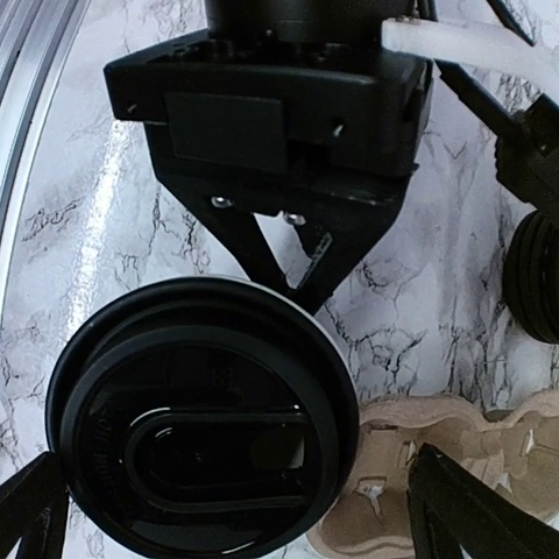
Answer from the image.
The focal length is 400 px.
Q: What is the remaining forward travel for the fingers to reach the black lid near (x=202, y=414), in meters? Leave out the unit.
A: 0.007
